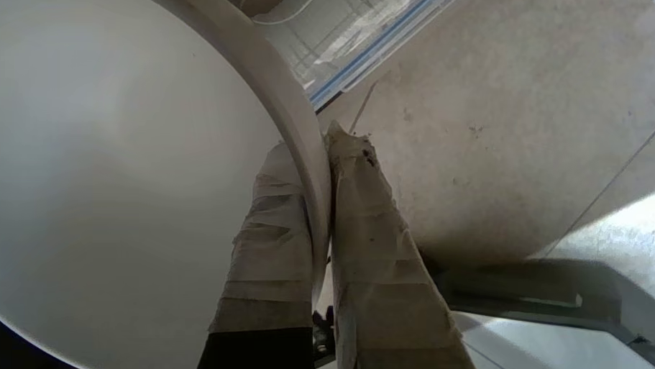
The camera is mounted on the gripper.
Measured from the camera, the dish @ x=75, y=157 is 0.14 m away.
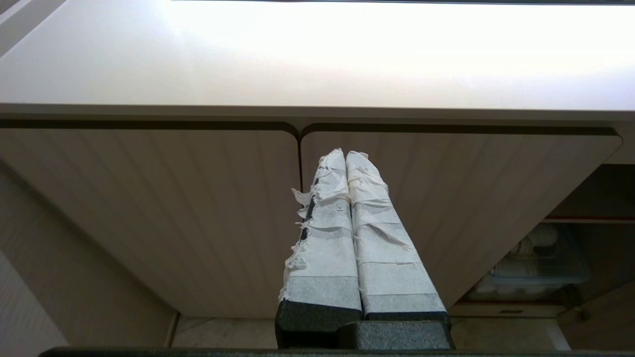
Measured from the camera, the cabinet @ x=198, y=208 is 0.51 m away.
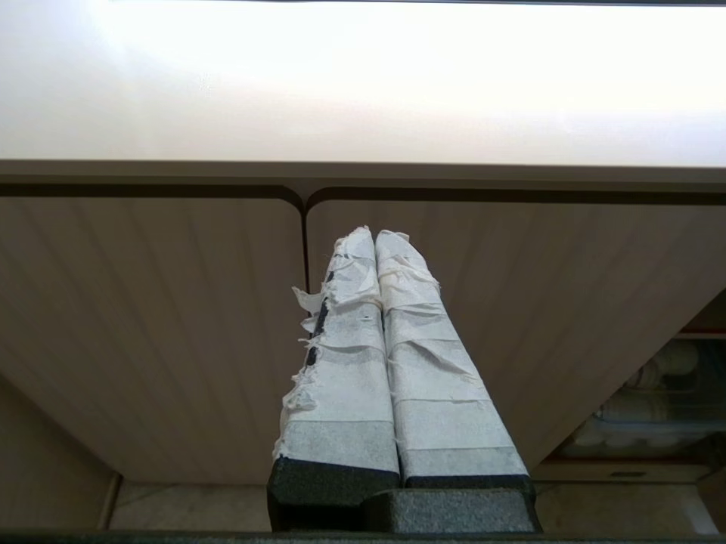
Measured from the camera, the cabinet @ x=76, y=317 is 0.49 m away.
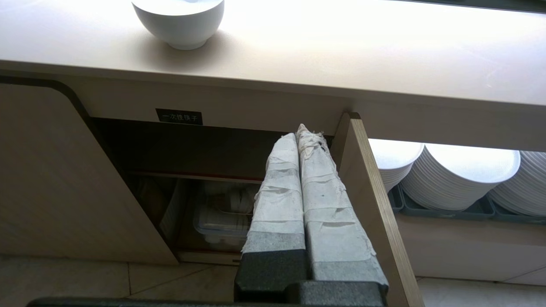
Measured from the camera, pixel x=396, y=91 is 0.35 m away.
